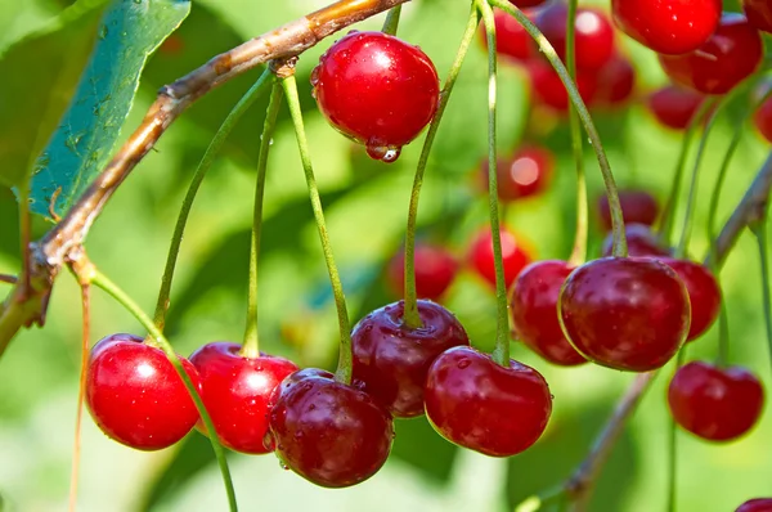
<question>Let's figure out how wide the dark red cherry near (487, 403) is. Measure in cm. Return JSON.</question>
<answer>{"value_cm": 1.9}</answer>
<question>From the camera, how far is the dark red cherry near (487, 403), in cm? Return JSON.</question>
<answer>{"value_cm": 27.7}</answer>
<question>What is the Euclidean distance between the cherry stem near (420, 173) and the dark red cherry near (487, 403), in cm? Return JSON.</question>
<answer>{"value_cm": 3.8}</answer>
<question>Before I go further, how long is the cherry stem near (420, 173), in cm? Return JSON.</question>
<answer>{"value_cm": 5.2}</answer>
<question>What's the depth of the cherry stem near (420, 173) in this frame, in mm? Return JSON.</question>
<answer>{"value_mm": 287}</answer>
